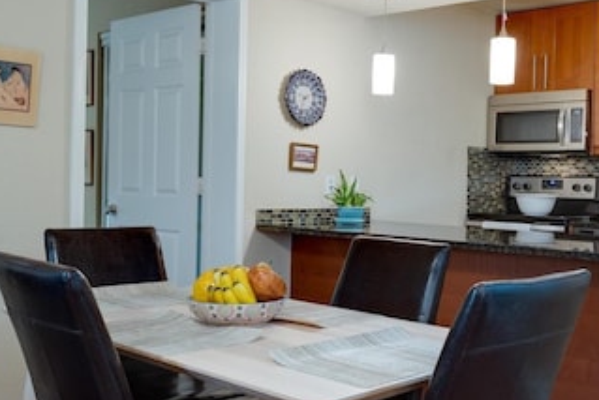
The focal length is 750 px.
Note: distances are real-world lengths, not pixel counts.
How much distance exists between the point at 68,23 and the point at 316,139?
1.45 metres

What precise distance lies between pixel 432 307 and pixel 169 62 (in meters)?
2.27

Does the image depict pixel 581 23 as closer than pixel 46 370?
No

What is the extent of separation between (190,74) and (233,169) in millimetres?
550

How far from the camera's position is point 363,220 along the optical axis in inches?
159

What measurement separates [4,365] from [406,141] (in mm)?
2609

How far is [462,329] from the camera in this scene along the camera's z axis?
4.12ft

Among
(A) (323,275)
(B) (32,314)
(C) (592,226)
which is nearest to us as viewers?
(B) (32,314)

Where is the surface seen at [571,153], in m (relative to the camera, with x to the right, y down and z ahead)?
(1.92, -0.33, 5.14)

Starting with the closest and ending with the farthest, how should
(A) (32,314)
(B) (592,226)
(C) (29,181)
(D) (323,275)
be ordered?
1. (A) (32,314)
2. (C) (29,181)
3. (D) (323,275)
4. (B) (592,226)

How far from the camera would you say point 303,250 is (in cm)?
387

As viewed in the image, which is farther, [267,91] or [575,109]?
[575,109]

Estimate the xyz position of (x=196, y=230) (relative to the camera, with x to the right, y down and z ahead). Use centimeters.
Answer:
(-50, 14, 379)

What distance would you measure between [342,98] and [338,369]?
9.25ft

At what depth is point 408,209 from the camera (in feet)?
15.4

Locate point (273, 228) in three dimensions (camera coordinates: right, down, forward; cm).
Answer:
(-13, 14, 378)

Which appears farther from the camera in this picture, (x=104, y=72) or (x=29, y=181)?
(x=104, y=72)

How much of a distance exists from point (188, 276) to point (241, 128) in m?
0.79

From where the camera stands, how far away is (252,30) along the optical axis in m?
3.72

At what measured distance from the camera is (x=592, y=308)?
2725 millimetres

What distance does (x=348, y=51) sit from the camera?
13.7 ft

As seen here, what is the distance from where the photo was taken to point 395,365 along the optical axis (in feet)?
5.10

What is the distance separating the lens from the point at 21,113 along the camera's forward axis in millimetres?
2997
